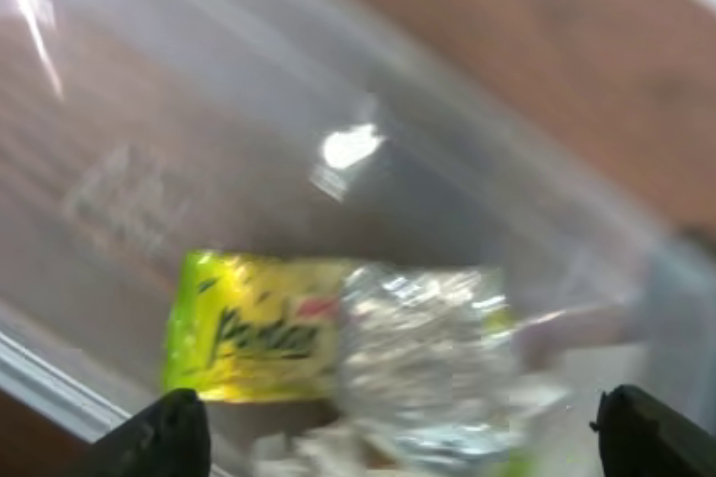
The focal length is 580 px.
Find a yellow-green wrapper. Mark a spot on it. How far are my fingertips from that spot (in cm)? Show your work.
Where the fingertips would meet: pixel (394, 419), depth: about 9.5 cm
Yellow-green wrapper: pixel (250, 335), depth: about 18.9 cm
Ahead = object depth - fingertip depth = 18.9 - 9.5 = 9.4 cm
Right of the fingertips: about -4.8 cm
Down from the fingertips: about 0.6 cm
Distance = sqrt(ahead^2 + right^2 + down^2) = sqrt(9.4^2 + (-4.8)^2 + 0.6^2) = 10.6 cm
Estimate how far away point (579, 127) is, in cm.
32.6
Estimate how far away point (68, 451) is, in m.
0.204
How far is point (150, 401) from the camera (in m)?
0.216
